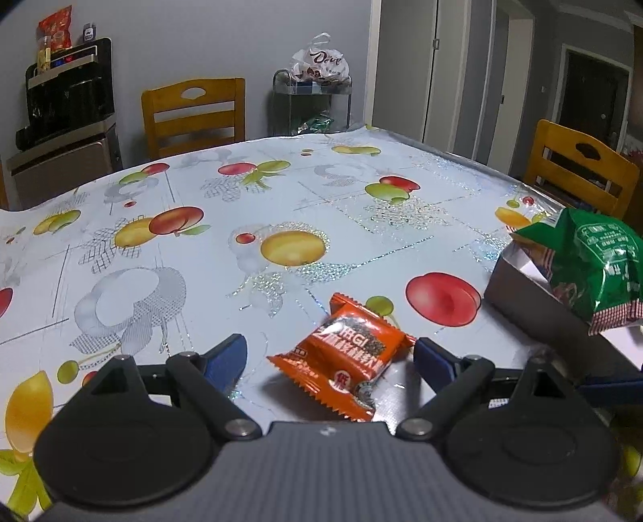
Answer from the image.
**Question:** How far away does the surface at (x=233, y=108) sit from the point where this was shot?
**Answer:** Approximately 43.3 in.

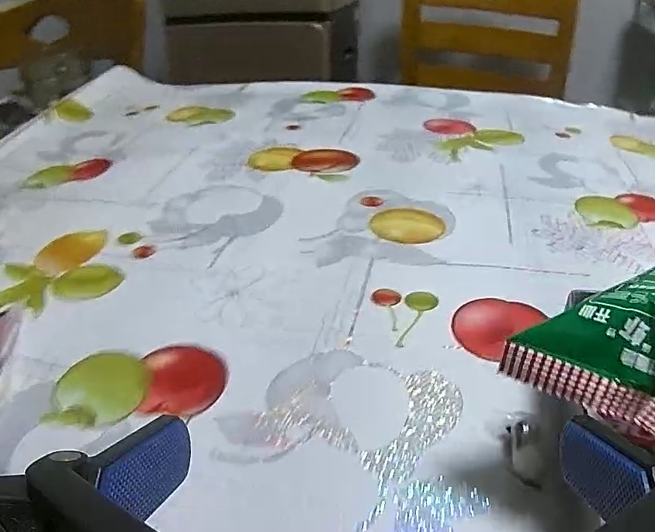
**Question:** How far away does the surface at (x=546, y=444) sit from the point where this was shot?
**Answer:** Approximately 9.0 in.

